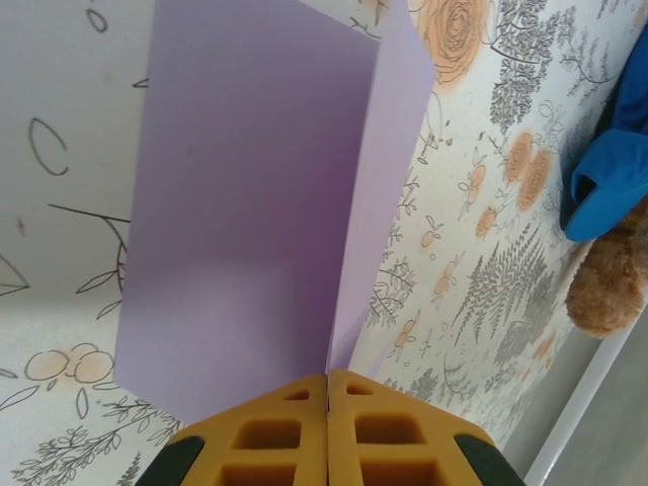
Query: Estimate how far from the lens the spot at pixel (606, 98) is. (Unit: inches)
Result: It's about 11 inches away.
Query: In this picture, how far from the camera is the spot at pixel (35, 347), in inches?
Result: Roughly 3 inches from the viewpoint.
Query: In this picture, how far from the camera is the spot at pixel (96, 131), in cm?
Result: Roughly 8 centimetres from the viewpoint.
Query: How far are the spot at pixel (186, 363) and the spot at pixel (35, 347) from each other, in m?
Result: It's about 0.04 metres.
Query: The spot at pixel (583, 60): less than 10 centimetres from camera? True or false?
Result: false
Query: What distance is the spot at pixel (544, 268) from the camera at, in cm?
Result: Its depth is about 35 centimetres.
